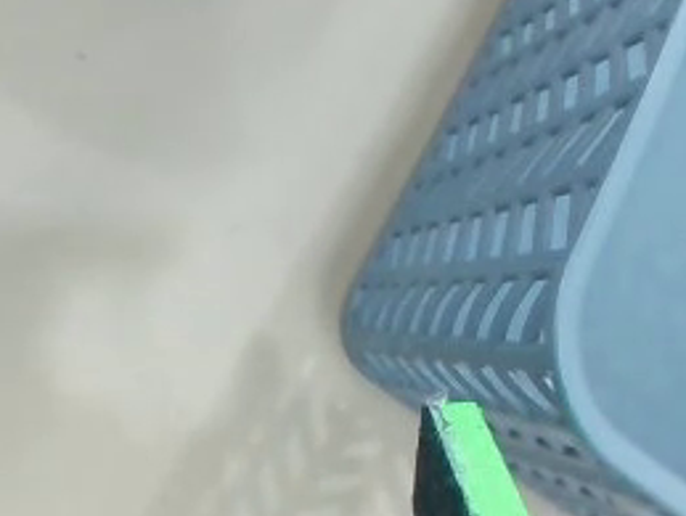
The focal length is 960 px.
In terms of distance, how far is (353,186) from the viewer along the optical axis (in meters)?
0.270

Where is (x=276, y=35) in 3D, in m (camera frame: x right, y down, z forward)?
(-0.018, -0.062, 0.264)

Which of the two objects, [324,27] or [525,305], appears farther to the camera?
[324,27]

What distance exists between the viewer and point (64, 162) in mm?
242

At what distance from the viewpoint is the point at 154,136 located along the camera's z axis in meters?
0.251

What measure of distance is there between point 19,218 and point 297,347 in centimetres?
8.2

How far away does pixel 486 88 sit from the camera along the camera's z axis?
256 mm

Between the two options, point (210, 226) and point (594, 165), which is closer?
point (594, 165)

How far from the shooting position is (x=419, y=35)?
28.0 cm

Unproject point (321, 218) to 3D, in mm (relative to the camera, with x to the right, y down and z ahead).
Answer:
(-6, -11, 266)

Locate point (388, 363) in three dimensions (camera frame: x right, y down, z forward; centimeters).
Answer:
(1.2, 2.6, 24.0)

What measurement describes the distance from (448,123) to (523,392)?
12.2 centimetres

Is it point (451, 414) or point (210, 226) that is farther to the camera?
point (210, 226)

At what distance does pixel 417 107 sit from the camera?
278mm

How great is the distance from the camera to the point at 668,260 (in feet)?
0.989

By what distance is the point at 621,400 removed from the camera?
292 millimetres

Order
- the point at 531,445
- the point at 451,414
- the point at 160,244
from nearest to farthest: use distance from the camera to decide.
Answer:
the point at 451,414, the point at 531,445, the point at 160,244

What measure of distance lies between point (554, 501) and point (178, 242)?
0.134 m

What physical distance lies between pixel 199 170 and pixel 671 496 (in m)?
0.153

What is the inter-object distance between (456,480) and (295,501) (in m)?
0.144

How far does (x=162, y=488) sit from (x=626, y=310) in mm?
150

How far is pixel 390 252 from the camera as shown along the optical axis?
0.254 meters

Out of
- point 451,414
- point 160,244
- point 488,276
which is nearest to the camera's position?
point 451,414
